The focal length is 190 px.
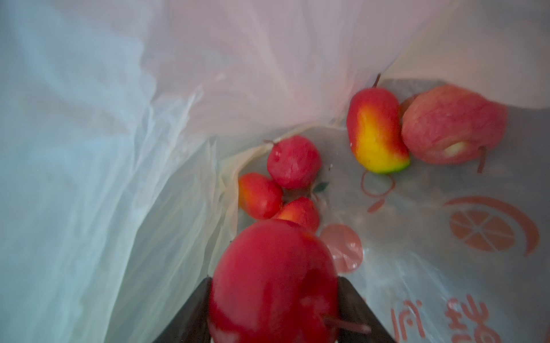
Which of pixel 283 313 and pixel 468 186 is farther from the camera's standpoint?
pixel 468 186

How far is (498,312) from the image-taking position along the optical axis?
125mm

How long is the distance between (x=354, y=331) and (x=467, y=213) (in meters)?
0.149

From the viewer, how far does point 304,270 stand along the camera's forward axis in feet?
0.262

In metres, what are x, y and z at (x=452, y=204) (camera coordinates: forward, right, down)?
(0.157, 0.147, 0.021)

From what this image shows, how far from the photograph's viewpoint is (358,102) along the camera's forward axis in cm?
18.8

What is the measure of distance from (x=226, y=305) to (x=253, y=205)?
0.477 feet

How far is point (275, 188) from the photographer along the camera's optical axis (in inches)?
8.78

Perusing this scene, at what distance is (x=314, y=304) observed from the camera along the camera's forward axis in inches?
3.00

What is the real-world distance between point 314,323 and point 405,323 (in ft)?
0.409

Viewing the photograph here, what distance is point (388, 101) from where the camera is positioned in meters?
0.178

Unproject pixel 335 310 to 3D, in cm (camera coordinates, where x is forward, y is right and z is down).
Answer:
(7.9, 2.6, 5.2)

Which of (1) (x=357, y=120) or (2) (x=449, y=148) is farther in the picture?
(1) (x=357, y=120)

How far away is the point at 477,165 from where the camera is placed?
156 millimetres

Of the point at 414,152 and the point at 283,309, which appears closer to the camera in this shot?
the point at 283,309

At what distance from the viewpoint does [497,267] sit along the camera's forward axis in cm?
13.2

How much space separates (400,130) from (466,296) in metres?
0.125

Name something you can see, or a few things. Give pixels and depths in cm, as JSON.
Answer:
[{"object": "red fruit", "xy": [271, 266], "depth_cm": 7.8}]
